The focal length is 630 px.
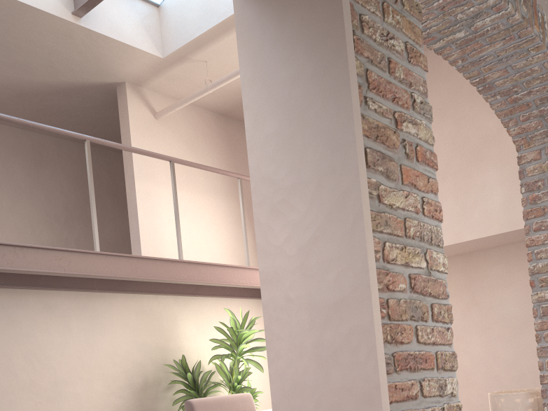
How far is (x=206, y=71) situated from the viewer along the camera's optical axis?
7.10m

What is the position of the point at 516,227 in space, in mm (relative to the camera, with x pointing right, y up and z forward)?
(2289, -195, 5989)

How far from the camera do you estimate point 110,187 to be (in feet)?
28.8

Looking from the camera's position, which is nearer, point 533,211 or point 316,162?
point 316,162

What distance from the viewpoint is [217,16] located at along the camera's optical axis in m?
6.29

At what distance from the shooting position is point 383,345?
159 cm

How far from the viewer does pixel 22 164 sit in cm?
796

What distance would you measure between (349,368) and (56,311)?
466 centimetres

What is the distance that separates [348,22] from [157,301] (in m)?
5.16

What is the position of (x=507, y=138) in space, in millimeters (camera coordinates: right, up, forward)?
(2210, 627, 6218)

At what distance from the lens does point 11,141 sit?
26.1 ft

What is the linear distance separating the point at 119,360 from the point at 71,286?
820 millimetres

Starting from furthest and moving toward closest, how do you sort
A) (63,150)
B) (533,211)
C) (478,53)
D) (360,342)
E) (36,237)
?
(63,150) → (36,237) → (533,211) → (478,53) → (360,342)

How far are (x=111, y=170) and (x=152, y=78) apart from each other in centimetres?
212

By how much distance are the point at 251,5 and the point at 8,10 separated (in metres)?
4.47

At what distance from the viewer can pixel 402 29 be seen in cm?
204

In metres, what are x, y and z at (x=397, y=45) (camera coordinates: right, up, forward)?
(0.36, 0.45, 1.99)

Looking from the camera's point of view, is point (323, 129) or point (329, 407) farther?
point (323, 129)

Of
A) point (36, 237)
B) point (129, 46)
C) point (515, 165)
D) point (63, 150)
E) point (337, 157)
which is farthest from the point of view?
point (63, 150)

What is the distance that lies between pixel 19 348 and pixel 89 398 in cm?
77

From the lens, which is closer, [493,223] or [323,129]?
[323,129]

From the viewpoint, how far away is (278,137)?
1897mm

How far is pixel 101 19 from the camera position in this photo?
6345 mm
